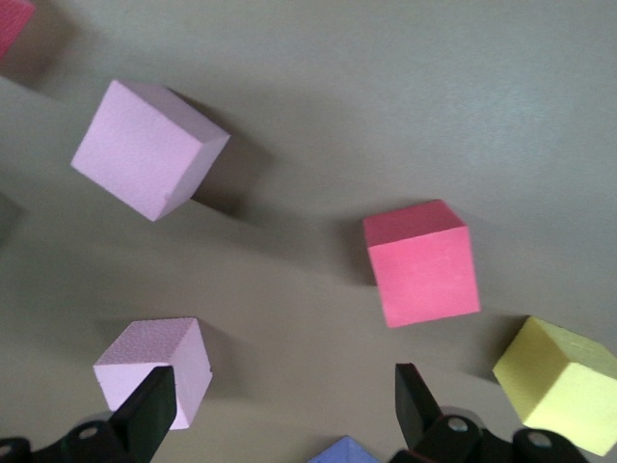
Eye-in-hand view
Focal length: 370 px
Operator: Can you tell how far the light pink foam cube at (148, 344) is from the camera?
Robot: about 288 mm
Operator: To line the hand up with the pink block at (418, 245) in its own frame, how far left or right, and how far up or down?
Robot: right: 76 mm; up: 45 mm
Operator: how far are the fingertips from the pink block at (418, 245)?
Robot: about 109 mm
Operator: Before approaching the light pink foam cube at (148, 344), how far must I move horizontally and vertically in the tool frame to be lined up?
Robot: left: 114 mm; down: 41 mm
